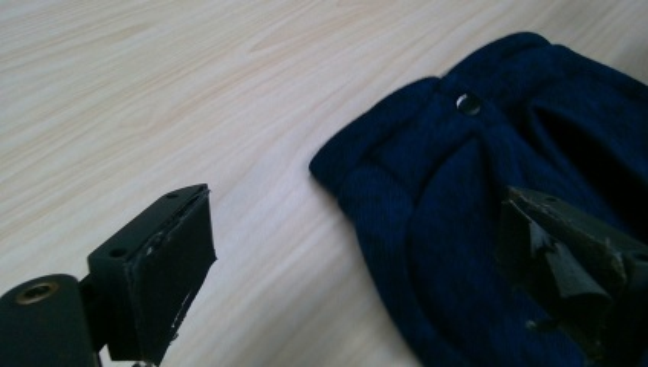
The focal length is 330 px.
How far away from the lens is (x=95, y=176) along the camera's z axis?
151 millimetres

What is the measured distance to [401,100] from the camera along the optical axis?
16.7 centimetres

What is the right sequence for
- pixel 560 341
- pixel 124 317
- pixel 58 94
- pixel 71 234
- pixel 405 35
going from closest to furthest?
pixel 124 317 → pixel 560 341 → pixel 71 234 → pixel 58 94 → pixel 405 35

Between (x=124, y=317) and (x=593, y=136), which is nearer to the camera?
(x=124, y=317)

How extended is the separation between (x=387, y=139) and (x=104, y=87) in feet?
0.494

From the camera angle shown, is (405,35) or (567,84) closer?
(567,84)

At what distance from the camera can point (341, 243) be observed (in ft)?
0.484

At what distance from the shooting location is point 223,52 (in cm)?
19.4

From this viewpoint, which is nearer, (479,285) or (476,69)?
(479,285)

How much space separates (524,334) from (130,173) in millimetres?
173

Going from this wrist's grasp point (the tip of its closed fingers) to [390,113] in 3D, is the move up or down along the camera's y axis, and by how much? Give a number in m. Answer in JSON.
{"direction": "up", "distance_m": 0.041}

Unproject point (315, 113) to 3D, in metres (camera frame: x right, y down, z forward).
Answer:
(-0.004, -0.037, 0.179)

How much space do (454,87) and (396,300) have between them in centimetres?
11.2

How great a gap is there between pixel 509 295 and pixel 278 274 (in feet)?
0.289

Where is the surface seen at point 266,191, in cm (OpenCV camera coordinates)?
(-2.6, 0.4, 15.6)

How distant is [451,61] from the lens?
208 mm

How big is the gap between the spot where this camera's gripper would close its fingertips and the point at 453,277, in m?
0.047

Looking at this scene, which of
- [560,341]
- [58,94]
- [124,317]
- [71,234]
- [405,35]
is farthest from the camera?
[405,35]

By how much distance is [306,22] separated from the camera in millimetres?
213

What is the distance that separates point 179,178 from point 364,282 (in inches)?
3.81

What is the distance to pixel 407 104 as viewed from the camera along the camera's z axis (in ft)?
0.543

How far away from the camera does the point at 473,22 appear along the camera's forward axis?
229mm

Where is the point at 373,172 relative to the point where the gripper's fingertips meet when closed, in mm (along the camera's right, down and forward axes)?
(12, -11, 35)

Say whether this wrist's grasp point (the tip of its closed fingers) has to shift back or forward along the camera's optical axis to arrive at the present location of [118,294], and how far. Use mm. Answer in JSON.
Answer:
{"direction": "back", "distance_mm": 53}

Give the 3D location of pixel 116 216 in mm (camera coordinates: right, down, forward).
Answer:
(-90, 15, 143)

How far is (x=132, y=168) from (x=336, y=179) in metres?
0.096

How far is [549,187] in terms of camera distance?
0.144m
